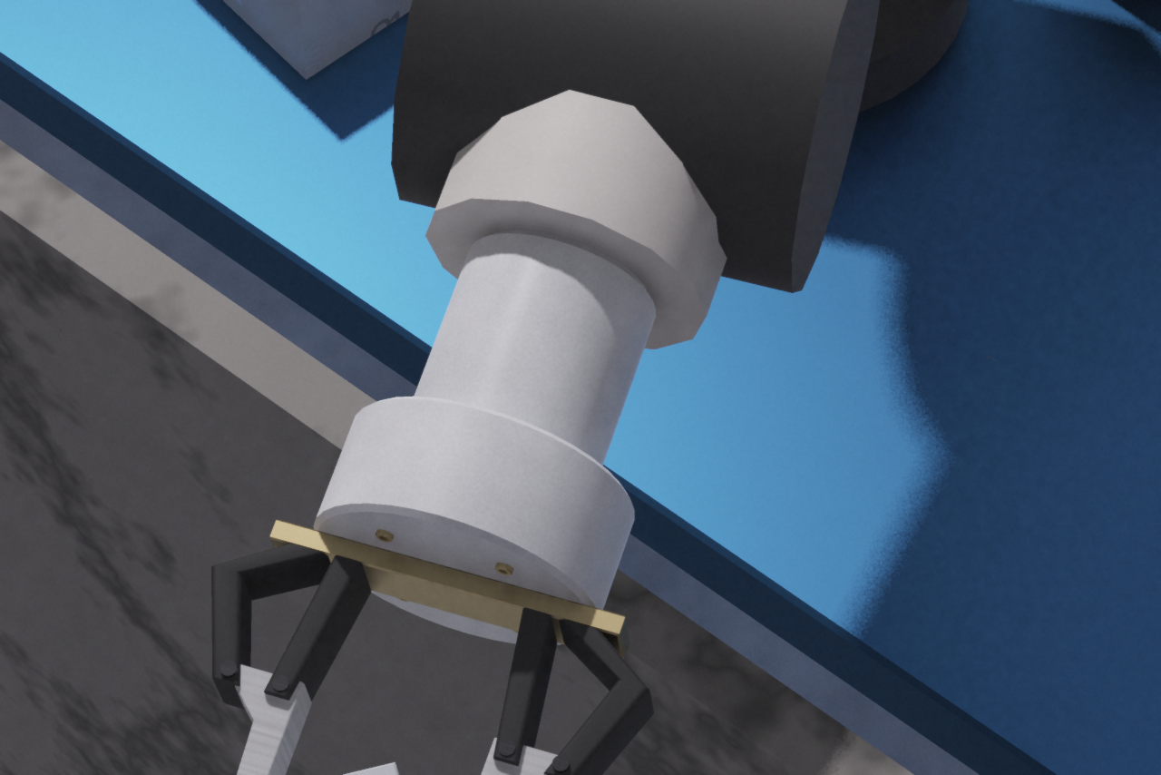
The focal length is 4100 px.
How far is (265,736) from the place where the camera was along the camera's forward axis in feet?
3.581

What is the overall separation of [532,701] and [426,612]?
6.7 centimetres

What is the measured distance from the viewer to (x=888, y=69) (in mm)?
1446

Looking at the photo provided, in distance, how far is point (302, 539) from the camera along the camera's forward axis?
3.653ft

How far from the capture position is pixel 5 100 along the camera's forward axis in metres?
1.498

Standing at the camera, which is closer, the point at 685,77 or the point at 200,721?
the point at 685,77

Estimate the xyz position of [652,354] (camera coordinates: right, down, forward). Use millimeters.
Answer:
(25, -11, 1405)

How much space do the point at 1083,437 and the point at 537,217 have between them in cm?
32.6

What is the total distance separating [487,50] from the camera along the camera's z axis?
113.2 centimetres

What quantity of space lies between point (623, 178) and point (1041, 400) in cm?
31.7

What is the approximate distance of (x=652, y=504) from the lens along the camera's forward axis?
1373 millimetres

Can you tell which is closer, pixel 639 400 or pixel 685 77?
pixel 685 77

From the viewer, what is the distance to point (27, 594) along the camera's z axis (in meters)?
1.515

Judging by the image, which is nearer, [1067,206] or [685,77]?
[685,77]

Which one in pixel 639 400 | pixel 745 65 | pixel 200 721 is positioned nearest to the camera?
pixel 745 65

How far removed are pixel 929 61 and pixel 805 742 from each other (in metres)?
0.362

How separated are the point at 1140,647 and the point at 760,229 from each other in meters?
0.277

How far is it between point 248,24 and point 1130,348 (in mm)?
339

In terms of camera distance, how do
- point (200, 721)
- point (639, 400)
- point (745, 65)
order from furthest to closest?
point (200, 721) > point (639, 400) > point (745, 65)

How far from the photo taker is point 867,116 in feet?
4.798

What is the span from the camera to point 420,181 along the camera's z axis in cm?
116.3

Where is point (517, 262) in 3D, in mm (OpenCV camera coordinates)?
(-17, -34, 1125)

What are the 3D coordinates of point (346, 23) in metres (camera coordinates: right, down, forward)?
(-0.083, -0.130, 1.463)
